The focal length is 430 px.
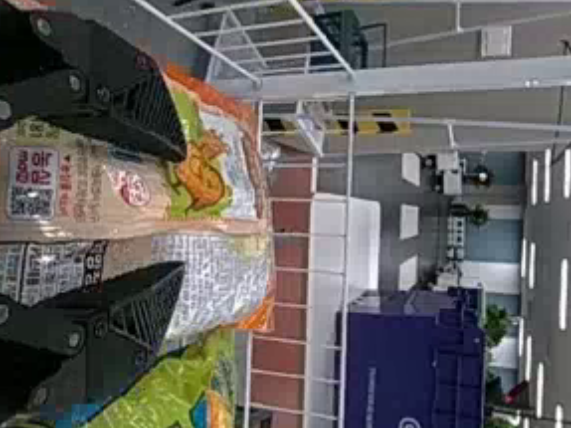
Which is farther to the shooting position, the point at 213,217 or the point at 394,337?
the point at 394,337

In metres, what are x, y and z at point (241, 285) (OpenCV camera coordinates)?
(-0.024, 0.040, 0.248)

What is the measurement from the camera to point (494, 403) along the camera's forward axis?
6.345m

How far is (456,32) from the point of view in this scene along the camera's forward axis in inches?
66.86

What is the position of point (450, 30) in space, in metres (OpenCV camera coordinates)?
(0.735, -0.816, 1.834)

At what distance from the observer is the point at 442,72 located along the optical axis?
286mm

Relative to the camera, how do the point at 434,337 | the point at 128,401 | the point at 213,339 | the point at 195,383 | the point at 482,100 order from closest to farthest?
the point at 128,401, the point at 195,383, the point at 213,339, the point at 434,337, the point at 482,100

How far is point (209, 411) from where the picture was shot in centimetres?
25.4

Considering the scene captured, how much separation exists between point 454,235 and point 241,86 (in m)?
9.785

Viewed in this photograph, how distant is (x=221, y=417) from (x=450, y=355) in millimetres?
721

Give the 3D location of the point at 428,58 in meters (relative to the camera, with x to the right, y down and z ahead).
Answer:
(0.645, -0.699, 1.869)

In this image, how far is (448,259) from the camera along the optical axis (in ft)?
31.006

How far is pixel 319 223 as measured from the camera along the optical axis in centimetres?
91.1

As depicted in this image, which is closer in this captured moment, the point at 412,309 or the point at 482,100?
the point at 412,309

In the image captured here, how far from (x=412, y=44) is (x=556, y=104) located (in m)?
0.670

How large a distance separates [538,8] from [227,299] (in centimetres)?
199.1

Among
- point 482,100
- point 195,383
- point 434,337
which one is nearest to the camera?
point 195,383

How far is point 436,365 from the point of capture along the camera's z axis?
872mm

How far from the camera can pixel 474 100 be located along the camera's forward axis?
1.777 m

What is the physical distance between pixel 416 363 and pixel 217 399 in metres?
0.731

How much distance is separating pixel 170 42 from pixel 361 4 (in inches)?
36.46

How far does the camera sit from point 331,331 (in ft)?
3.244

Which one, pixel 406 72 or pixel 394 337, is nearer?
pixel 406 72
